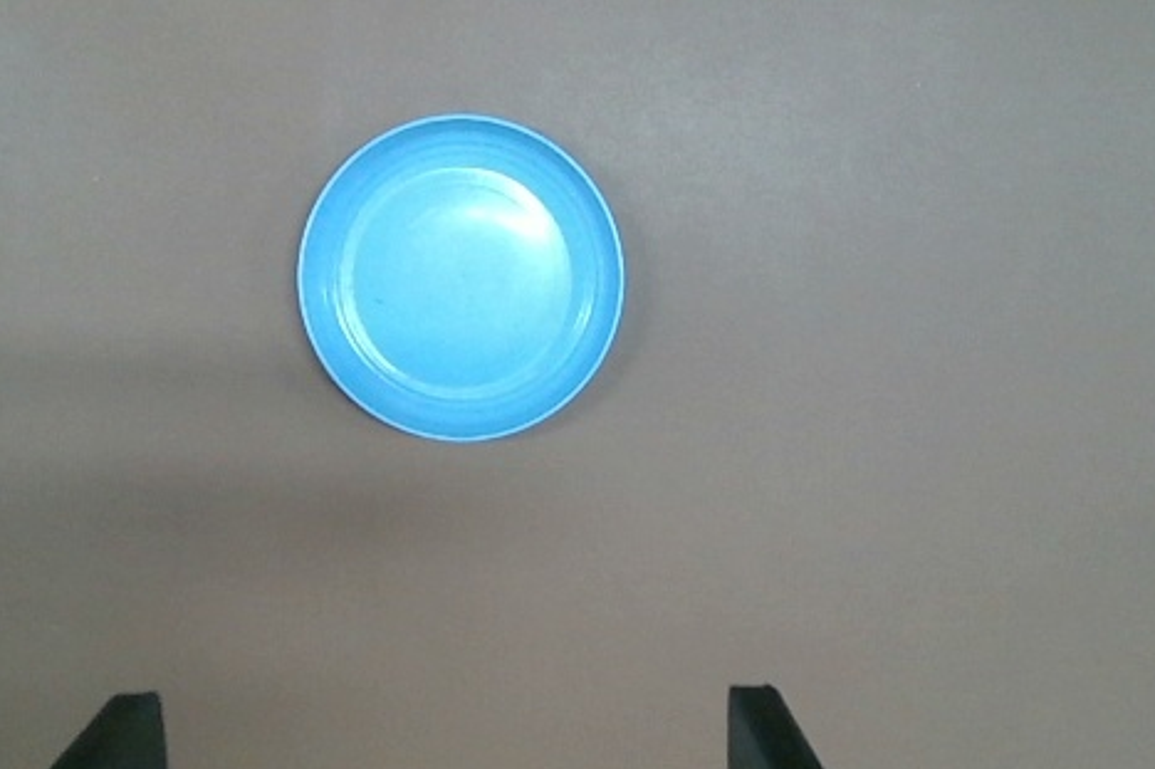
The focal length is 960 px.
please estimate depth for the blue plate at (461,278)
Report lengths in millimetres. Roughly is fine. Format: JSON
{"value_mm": 595}
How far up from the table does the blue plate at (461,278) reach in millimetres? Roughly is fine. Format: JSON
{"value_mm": 18}
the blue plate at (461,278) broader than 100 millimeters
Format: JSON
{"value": true}
